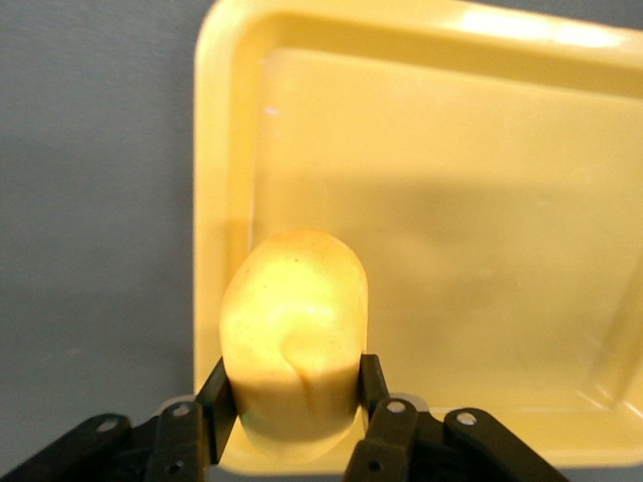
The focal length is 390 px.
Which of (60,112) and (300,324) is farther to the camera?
(60,112)

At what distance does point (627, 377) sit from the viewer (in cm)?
26.9

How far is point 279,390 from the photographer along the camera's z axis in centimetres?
13.5

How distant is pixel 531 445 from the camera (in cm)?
25.5

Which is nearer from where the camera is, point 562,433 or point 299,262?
point 299,262

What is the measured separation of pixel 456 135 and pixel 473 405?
0.19m

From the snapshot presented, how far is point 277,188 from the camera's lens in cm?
20.2

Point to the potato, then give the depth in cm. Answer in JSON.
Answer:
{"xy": [293, 336], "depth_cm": 13.3}

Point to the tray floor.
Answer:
(472, 231)

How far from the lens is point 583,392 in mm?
279

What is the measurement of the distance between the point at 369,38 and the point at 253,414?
167 mm

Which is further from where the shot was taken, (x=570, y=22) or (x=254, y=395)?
(x=570, y=22)

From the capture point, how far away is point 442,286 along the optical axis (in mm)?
237

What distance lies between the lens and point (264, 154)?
19.5cm

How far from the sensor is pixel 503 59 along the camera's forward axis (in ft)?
0.61

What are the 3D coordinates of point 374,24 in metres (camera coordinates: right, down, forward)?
(0.022, -0.097, 0.171)

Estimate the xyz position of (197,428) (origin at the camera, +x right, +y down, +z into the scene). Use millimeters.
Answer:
(-35, 51, 108)

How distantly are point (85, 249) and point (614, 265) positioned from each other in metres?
0.32

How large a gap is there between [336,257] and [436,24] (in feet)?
0.37
